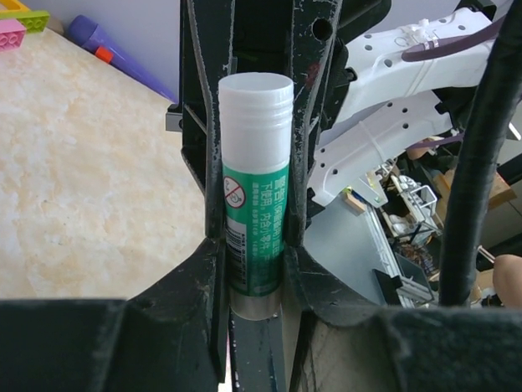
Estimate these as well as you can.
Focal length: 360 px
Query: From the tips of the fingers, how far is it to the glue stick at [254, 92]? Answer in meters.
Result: 0.075 metres
